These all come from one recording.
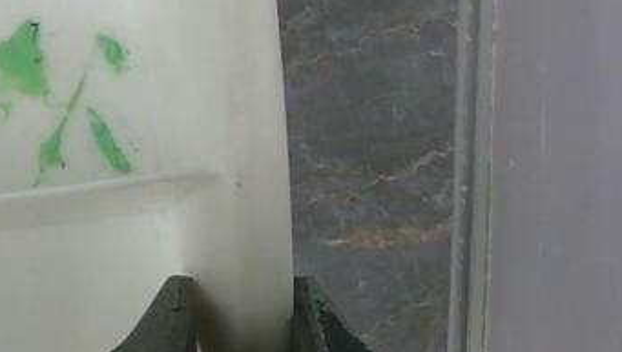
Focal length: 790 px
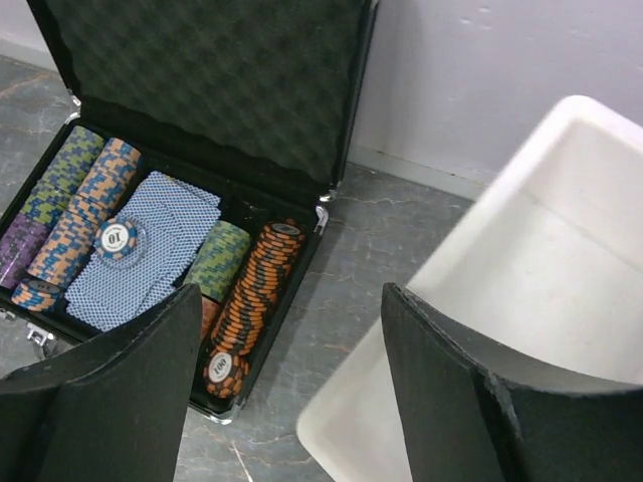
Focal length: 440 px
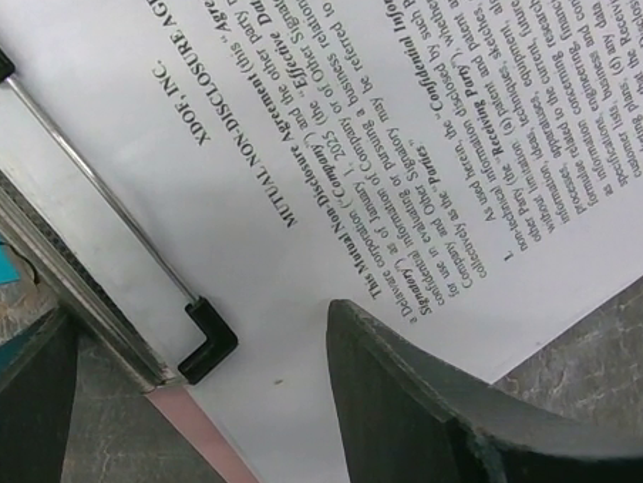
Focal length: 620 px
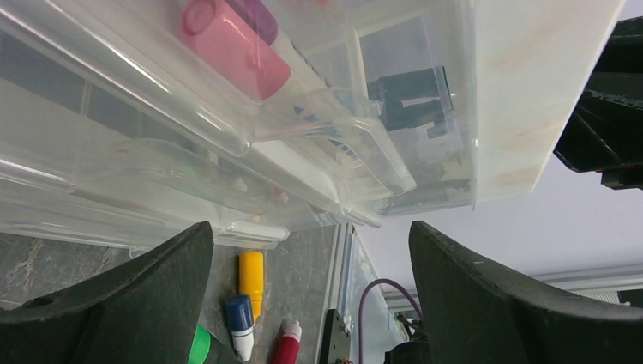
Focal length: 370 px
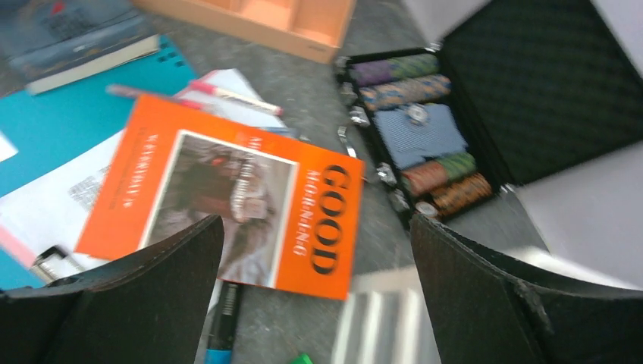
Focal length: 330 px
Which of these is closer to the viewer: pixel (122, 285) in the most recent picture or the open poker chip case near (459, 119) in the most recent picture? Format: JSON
{"answer": "pixel (122, 285) in the most recent picture"}

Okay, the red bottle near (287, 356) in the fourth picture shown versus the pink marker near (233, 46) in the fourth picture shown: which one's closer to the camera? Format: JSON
{"answer": "pink marker"}

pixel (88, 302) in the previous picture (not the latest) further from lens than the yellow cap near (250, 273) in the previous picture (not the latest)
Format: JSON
{"answer": false}

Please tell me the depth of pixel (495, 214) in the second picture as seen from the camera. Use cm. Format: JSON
{"answer_cm": 16.0}

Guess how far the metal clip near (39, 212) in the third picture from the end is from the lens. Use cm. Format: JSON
{"answer_cm": 11.8}

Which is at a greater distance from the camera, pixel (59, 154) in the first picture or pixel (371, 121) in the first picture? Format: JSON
{"answer": "pixel (371, 121) in the first picture"}

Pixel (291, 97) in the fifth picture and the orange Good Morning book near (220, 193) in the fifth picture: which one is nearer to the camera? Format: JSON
{"answer": "orange Good Morning book near (220, 193) in the fifth picture"}

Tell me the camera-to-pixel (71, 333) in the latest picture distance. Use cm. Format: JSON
{"answer_cm": 5.9}

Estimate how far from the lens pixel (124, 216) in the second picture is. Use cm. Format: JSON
{"answer_cm": 41.6}

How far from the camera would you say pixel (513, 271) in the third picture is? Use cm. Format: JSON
{"answer_cm": 16.1}

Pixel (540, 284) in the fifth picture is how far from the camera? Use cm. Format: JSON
{"answer_cm": 7.1}

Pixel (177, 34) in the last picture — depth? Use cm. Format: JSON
{"answer_cm": 46.2}

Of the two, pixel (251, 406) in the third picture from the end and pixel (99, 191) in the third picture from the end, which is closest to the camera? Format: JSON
{"answer": "pixel (99, 191) in the third picture from the end"}

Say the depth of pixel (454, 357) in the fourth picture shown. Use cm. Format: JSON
{"answer_cm": 10.3}

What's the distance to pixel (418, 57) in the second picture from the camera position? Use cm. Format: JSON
{"answer_cm": 33.2}

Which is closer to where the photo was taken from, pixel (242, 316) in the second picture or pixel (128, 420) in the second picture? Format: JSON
{"answer": "pixel (128, 420) in the second picture"}

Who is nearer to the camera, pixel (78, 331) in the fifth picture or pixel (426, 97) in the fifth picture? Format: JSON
{"answer": "pixel (78, 331) in the fifth picture"}

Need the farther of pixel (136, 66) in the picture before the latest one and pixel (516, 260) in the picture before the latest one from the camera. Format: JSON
{"answer": "pixel (516, 260) in the picture before the latest one"}

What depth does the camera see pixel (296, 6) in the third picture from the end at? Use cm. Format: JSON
{"answer_cm": 12.4}

